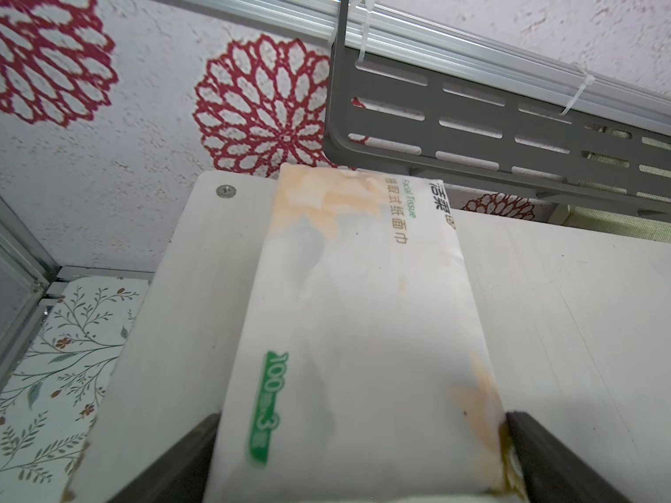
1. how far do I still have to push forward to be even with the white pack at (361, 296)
That'd be 2.1 centimetres.
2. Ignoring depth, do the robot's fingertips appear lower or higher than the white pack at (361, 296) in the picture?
In the picture, the robot's fingertips appear lower than the white pack at (361, 296).
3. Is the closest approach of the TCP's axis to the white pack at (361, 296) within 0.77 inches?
No
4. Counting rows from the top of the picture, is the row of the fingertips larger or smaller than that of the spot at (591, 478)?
The row number is smaller for the fingertips.
